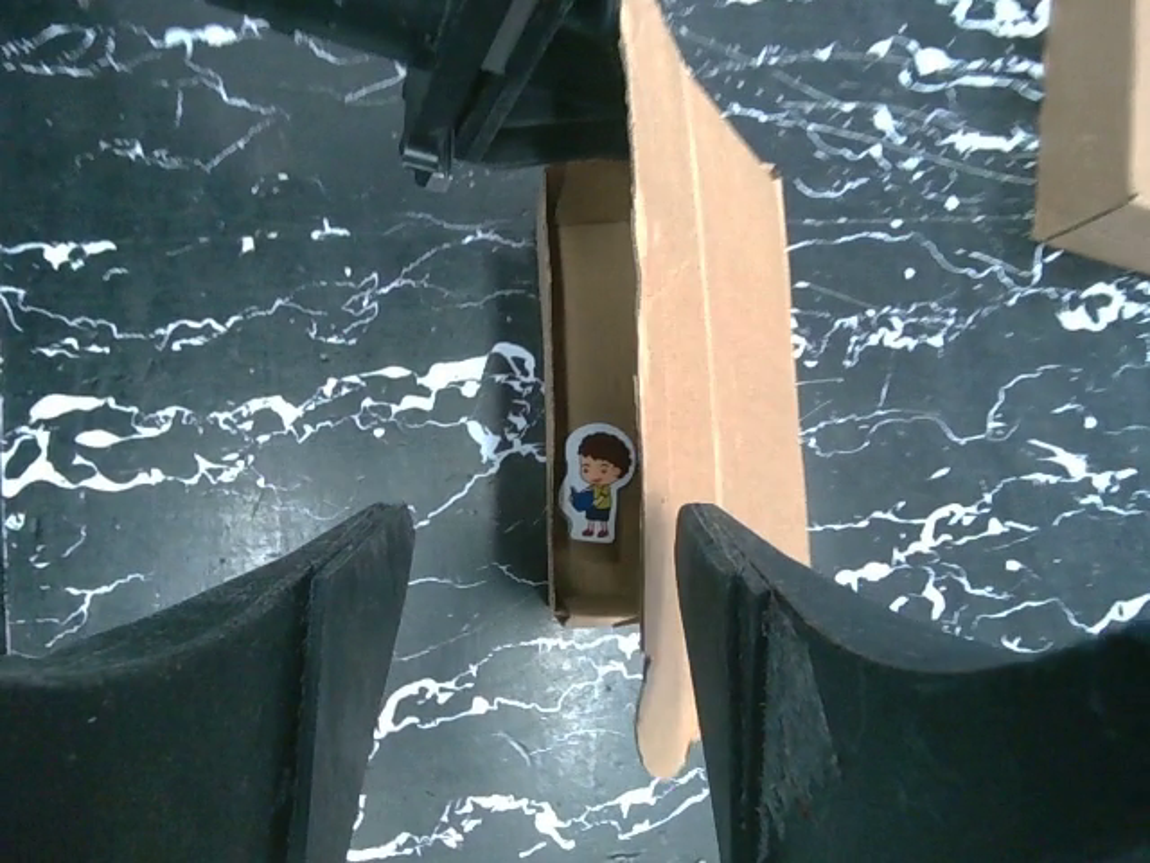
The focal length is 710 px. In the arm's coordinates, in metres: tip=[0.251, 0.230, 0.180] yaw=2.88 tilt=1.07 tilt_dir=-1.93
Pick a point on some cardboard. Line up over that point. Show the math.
Cardboard: at (1091, 211)
Spot straight below the gripper: (485, 542)
Gap right in the picture ≈ 0.290 m
Gap up in the picture ≈ 0.161 m
Picture right, in the arm's axes = (cos(yaw), sin(yaw)) = (cos(2.88), sin(2.88)) = (-0.966, 0.259)
Picture up, in the arm's axes = (-sin(yaw), cos(yaw)) = (-0.259, -0.966)
Move = gap right · picture right + gap up · picture up = 0.290 · (-0.966, 0.259) + 0.161 · (-0.259, -0.966) = (-0.322, -0.080) m
Target = tip + move = (0.251, 0.230) + (-0.322, -0.080) = (-0.071, 0.150) m
Distance to move = √((-0.322)² + (-0.080)²) = 0.332 m
Lined up already (within 0.02 m)? 0.332 ≥ 0.02, so no
